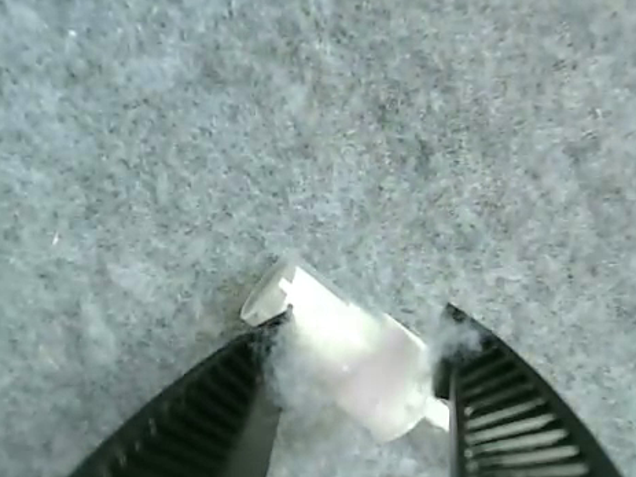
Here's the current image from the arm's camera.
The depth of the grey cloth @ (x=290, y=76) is 132 millimeters.
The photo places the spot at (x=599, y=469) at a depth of 83 millimeters.
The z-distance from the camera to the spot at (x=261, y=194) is 137 millimeters.
